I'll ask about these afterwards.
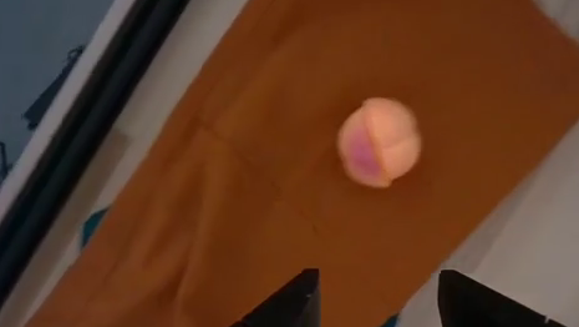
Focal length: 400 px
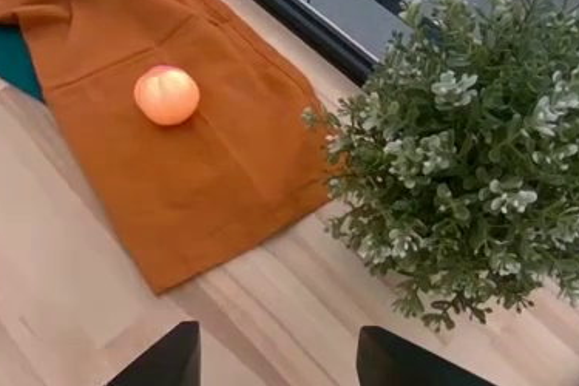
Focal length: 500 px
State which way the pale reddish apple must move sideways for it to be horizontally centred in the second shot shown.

right

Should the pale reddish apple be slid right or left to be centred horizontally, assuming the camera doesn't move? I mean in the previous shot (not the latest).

left

